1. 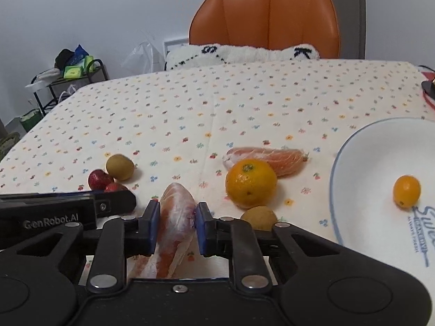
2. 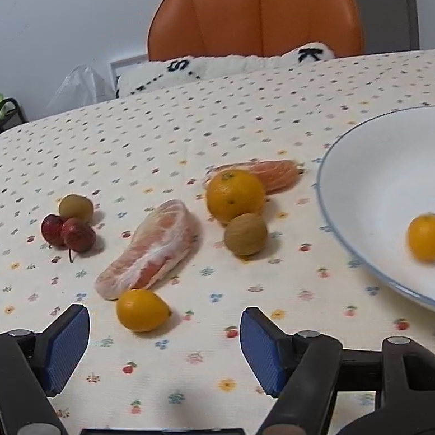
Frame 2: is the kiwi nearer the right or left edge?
Left.

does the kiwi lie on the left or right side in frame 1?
Left.

